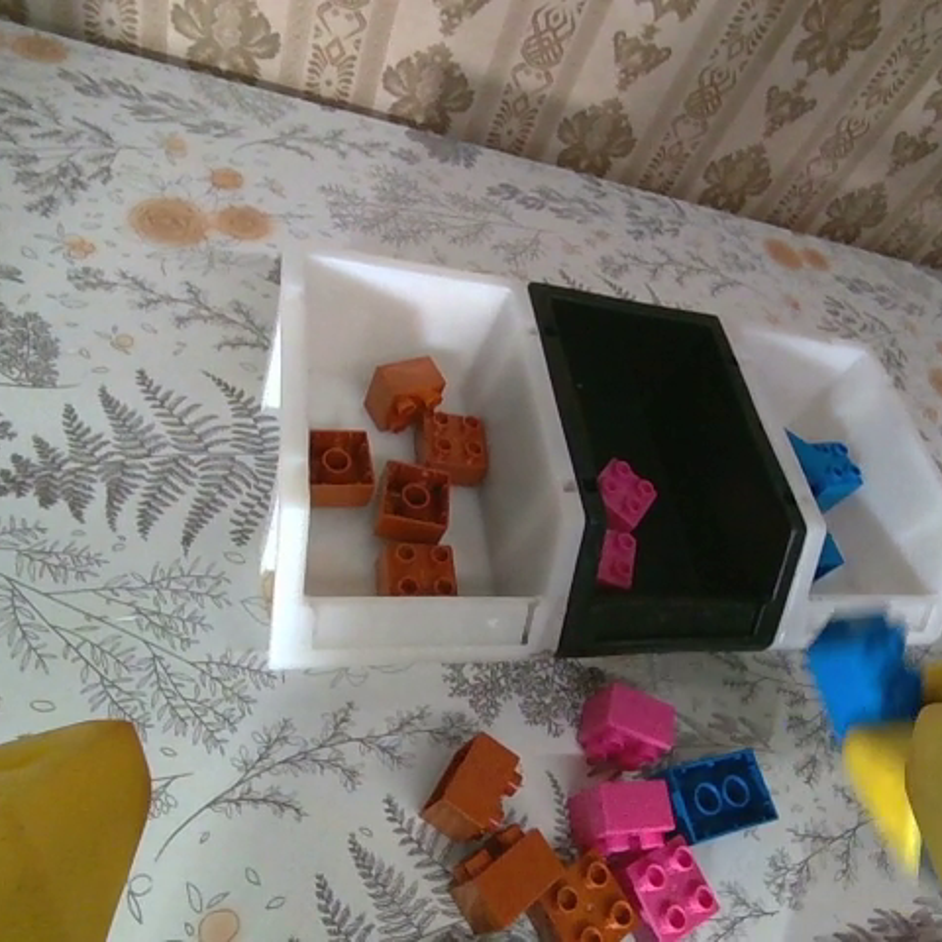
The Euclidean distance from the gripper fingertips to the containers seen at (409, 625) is 9 inches.
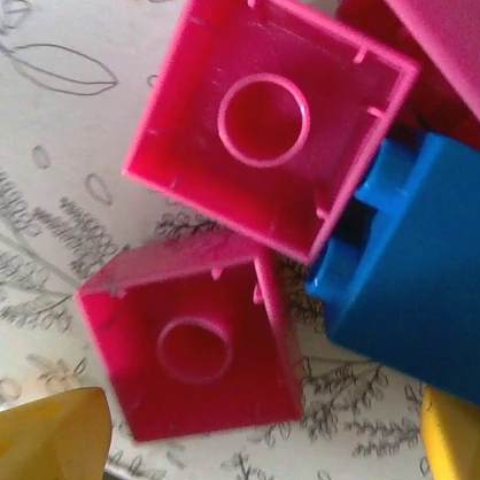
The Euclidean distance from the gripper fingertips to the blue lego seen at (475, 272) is 2 inches.
